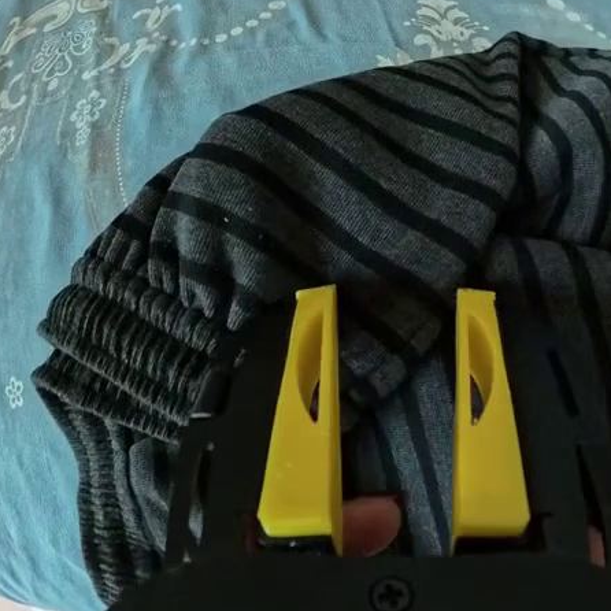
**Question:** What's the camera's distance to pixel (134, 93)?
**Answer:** In this image, the depth of pixel (134, 93) is roughly 13.1 inches.

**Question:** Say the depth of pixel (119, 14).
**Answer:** Looking through the camera, pixel (119, 14) is about 14.2 inches away.

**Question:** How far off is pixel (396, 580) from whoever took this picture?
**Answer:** Looking through the camera, pixel (396, 580) is about 1.9 inches away.

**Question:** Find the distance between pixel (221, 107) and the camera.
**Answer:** From the lens, pixel (221, 107) is about 12.5 inches away.

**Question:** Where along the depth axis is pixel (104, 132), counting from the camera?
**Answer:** From the lens, pixel (104, 132) is about 13.0 inches away.

